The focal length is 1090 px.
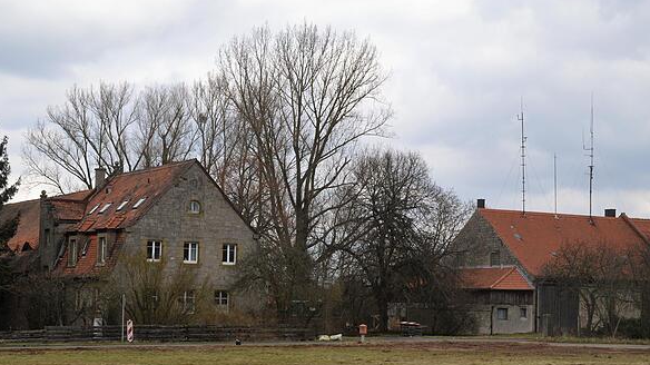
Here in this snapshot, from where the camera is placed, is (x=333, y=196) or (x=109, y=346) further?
(x=333, y=196)

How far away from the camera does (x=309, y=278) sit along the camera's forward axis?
182 ft

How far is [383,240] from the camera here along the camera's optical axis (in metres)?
62.5

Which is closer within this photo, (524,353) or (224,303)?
(524,353)

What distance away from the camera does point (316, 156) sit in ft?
207

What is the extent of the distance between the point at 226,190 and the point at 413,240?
1222 cm

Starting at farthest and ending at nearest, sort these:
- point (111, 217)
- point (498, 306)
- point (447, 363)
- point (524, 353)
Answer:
1. point (498, 306)
2. point (111, 217)
3. point (524, 353)
4. point (447, 363)

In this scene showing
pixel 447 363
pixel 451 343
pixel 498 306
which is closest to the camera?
pixel 447 363

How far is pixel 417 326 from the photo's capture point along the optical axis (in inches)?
2404

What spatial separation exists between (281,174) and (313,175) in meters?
1.92

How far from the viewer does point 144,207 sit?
55.5m

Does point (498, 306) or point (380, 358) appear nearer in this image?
point (380, 358)

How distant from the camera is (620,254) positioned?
6476 centimetres

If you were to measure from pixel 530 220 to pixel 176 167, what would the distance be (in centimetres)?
2985

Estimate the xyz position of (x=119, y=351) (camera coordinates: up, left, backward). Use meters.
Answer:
(-6.14, 7.48, -39.60)

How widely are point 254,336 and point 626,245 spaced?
119 ft

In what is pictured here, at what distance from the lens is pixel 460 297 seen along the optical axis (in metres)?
65.0

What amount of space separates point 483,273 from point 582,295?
14398 mm

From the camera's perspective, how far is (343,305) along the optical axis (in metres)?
61.1

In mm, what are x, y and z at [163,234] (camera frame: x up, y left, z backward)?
(-2667, 8344, -56066)

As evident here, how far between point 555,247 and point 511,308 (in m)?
7.92

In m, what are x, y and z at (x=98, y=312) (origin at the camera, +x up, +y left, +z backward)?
(-5.95, 10.39, -49.87)

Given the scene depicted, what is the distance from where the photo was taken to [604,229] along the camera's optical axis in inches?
3133
